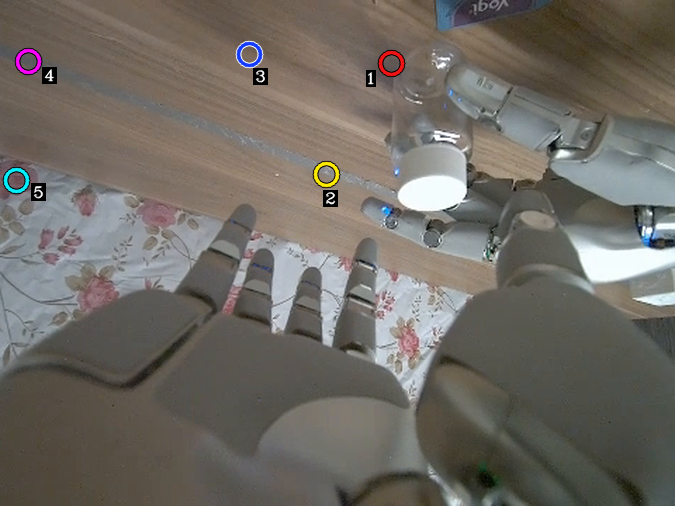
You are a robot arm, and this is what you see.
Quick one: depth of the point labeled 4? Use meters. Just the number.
0.298
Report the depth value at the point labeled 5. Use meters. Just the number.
0.487
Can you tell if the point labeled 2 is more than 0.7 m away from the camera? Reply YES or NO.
NO
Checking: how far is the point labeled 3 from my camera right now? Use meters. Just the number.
0.257
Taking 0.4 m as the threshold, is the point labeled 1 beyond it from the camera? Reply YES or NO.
NO
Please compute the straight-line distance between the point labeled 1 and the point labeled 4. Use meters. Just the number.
0.339
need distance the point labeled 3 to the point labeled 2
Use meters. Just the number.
0.162
